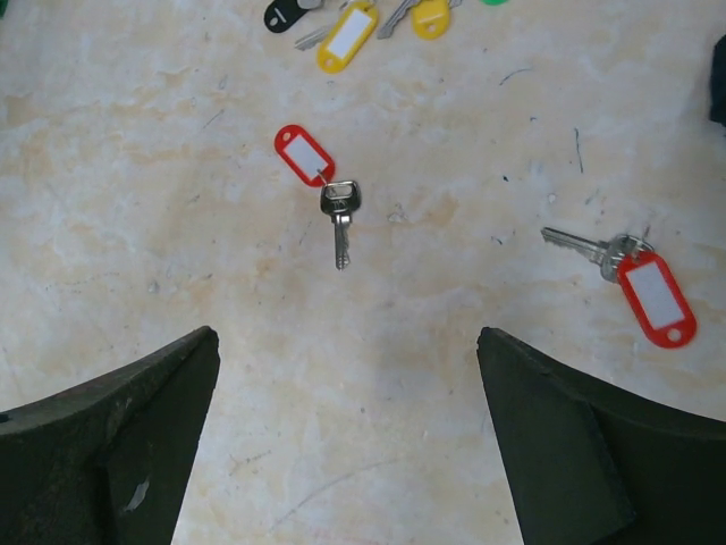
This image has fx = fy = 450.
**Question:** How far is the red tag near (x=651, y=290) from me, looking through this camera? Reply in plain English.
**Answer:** The depth is 21.3 cm.

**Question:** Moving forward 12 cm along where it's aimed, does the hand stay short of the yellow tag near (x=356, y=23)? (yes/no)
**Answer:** yes

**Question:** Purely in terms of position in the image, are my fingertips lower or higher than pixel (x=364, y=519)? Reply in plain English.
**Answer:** The fingertips are higher in the image.

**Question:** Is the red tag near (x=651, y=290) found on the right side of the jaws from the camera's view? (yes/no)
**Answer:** yes

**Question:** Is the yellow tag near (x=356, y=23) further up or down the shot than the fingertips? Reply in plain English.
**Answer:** The yellow tag near (x=356, y=23) is further up in the shot.

